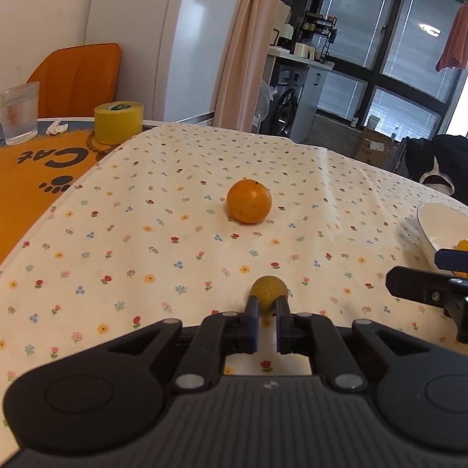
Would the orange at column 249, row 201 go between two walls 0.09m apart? yes
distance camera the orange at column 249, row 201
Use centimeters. 23.8
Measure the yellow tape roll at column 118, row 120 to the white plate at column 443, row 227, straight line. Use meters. 0.480
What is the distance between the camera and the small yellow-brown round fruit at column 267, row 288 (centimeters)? 16.2
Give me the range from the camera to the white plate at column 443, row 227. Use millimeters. 319
